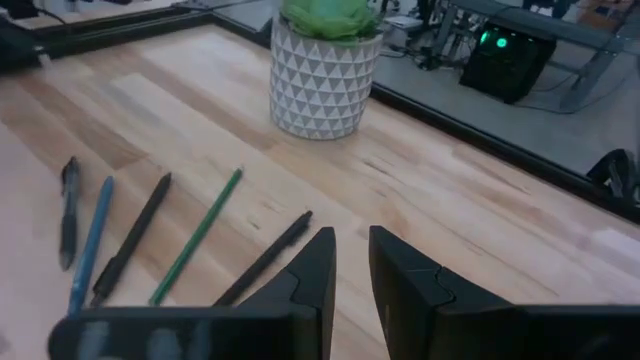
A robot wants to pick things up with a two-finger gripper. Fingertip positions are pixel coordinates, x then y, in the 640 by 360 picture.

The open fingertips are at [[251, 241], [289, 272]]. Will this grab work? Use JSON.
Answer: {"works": true}

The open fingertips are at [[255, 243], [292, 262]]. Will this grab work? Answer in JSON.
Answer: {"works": true}

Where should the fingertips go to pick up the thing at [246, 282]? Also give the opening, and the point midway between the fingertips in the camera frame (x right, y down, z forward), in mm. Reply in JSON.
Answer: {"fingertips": [[258, 244], [286, 263]], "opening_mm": 32, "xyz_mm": [-44, 66, 291]}

